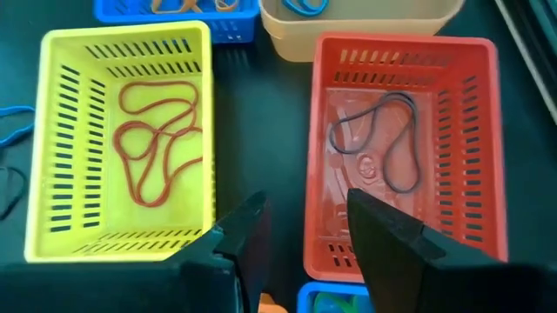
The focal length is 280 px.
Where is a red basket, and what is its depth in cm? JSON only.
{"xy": [438, 68], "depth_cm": 20.1}
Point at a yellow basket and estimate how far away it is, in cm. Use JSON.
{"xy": [90, 226], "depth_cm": 20.9}
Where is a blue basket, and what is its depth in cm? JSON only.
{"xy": [231, 24], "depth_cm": 19.7}
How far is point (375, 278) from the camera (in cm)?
8.3
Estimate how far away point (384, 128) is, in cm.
22.6
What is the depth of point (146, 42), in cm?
19.6
